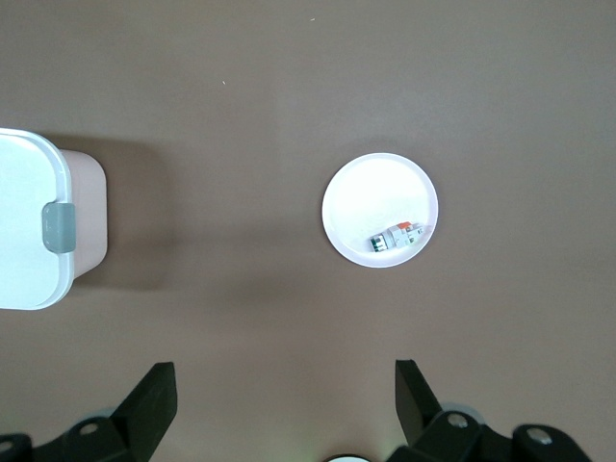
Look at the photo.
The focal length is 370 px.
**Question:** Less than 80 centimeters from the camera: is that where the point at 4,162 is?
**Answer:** yes

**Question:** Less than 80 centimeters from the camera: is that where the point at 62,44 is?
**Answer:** yes

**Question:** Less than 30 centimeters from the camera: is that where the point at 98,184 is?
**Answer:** no

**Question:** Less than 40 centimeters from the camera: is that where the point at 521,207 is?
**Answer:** no

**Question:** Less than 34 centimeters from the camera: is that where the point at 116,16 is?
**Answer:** no

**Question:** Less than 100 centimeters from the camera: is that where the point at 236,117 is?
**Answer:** yes

